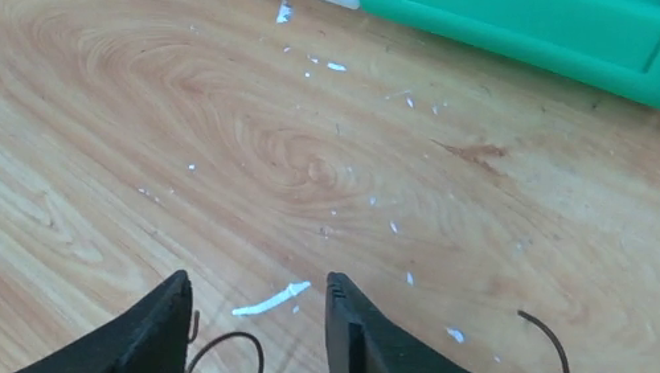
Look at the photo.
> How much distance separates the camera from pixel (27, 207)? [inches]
10.5 inches
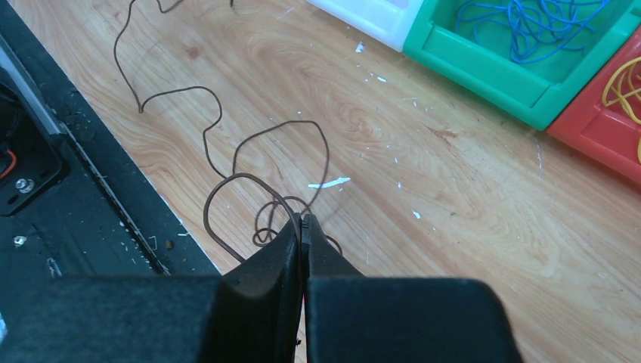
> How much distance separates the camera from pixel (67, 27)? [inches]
15.3 inches
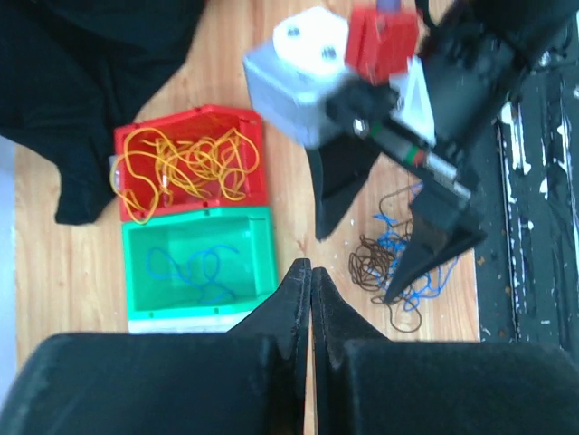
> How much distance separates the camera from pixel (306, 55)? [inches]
5.6 inches
